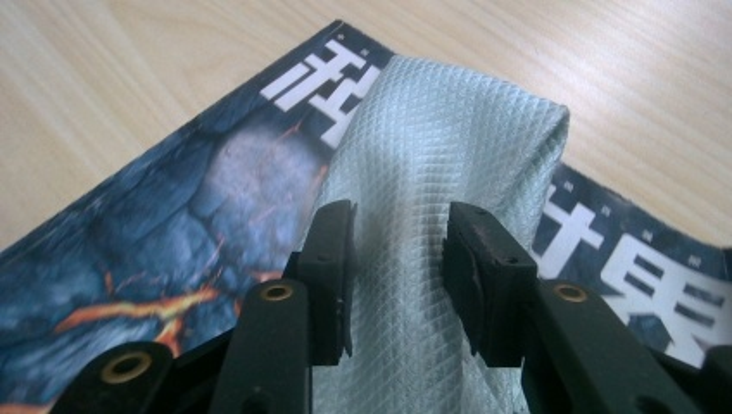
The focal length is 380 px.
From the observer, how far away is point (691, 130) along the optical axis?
16.3 centimetres

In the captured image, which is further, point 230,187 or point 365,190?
point 230,187

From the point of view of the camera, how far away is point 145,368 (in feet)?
0.174

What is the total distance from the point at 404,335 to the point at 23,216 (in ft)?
0.423

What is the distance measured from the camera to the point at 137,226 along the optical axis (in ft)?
0.378

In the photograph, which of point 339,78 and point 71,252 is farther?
point 339,78

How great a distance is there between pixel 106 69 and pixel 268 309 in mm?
147

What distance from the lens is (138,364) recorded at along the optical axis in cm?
5.4

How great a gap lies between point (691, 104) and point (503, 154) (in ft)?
0.440

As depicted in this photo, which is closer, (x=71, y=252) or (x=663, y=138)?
(x=71, y=252)

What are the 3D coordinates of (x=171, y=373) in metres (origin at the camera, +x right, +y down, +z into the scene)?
(-0.028, 0.024, 0.055)

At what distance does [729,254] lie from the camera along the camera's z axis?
0.450 feet

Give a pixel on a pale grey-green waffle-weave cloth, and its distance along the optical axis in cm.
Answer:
(441, 140), 10.7 cm

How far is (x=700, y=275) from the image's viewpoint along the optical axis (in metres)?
0.132

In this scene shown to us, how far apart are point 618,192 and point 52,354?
0.193m

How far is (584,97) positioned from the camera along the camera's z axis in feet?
0.547

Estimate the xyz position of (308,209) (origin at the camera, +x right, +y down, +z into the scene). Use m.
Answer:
(-0.018, 0.001, 0.119)

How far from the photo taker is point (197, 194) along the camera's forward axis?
12.1 centimetres
